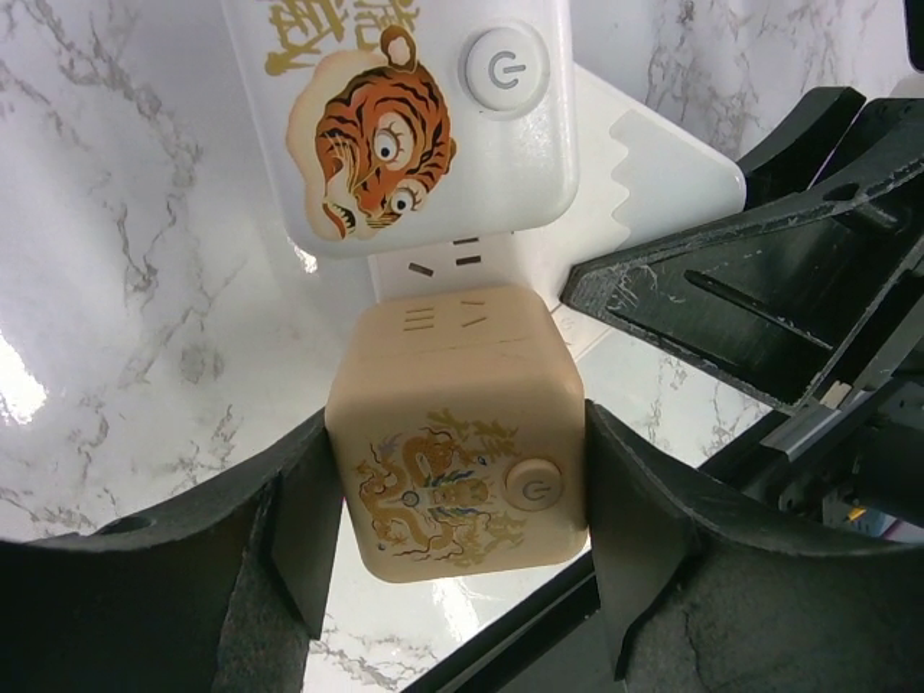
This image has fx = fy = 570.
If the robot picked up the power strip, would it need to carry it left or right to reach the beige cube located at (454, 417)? Left.
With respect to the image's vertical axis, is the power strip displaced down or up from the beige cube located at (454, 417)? Up.
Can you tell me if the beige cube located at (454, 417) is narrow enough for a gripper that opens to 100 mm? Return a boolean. True
